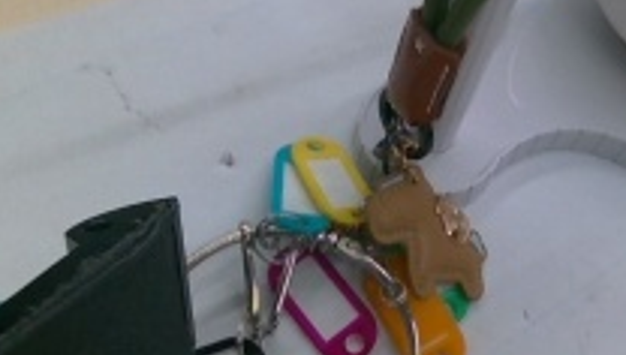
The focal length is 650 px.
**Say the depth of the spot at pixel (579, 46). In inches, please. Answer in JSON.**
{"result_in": 11.0}

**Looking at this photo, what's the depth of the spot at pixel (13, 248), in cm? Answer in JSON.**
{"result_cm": 23.6}

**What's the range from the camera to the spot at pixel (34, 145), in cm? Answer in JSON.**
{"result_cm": 25.5}

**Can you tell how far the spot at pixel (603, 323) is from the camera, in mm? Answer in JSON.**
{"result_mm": 231}

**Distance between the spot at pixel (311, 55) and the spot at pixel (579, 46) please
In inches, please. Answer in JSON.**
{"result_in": 4.7}

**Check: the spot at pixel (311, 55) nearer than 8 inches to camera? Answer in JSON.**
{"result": false}

